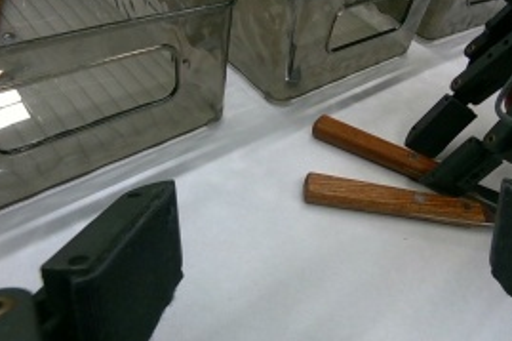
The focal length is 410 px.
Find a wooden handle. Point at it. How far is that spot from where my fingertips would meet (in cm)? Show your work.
Where the fingertips would meet: at (339, 201), depth ≈ 11.4 cm
Wooden handle: at (393, 157), depth ≈ 24.4 cm
Ahead = object depth - fingertip depth = 24.4 - 11.4 = 13.0 cm
Right of the fingertips ≈ 4.3 cm
Down from the fingertips ≈ -1.7 cm
Straight-line distance = sqrt(ahead^2 + right^2 + down^2) = sqrt(13.0^2 + 4.3^2 + (-1.7)^2) = 13.8 cm
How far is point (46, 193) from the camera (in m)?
0.193
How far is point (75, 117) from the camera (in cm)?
22.3
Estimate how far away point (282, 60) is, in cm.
24.5
